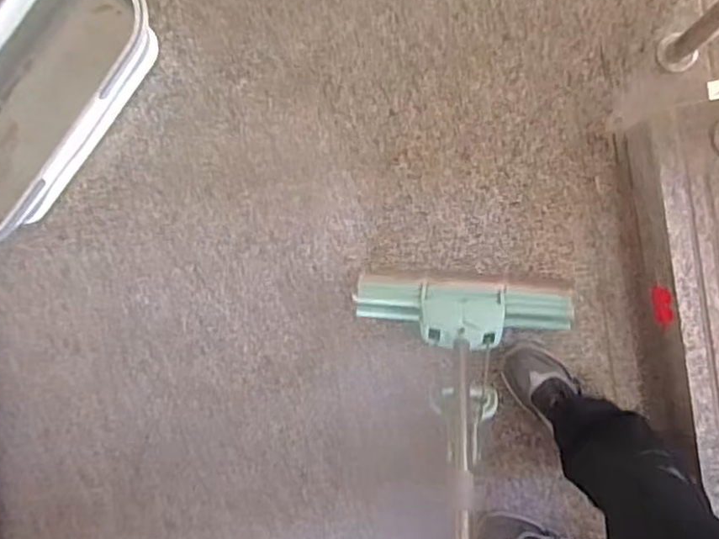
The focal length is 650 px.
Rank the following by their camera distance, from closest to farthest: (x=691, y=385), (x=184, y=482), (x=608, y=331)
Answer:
1. (x=691, y=385)
2. (x=608, y=331)
3. (x=184, y=482)

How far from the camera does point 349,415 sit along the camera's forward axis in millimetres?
1258

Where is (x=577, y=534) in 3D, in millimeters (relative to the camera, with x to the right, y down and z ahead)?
(403, 491, 1199)

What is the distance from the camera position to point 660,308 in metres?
1.10

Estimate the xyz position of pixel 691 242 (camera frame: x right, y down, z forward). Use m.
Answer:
(0.510, -0.041, 1.005)

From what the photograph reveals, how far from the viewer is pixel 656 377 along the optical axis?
3.736 feet

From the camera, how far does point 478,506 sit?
1215 mm

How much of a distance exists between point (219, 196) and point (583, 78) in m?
0.71

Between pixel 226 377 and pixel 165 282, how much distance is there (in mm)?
227

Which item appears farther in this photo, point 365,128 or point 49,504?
point 49,504

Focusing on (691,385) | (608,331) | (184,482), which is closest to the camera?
(691,385)

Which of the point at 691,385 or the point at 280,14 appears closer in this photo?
the point at 691,385

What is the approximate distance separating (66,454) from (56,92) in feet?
2.44

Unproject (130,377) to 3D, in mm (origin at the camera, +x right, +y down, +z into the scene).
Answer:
(-468, 221, 1316)

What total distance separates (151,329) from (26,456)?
1.341 feet

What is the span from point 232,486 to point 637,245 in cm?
90.2

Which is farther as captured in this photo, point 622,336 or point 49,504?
point 49,504

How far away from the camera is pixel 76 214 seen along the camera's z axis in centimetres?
131.9

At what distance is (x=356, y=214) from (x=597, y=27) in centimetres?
54.4

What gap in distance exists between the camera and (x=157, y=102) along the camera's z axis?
4.224 ft

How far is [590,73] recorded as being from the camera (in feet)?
3.84

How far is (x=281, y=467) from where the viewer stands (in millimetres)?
1275

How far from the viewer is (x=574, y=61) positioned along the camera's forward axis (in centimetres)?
117.6
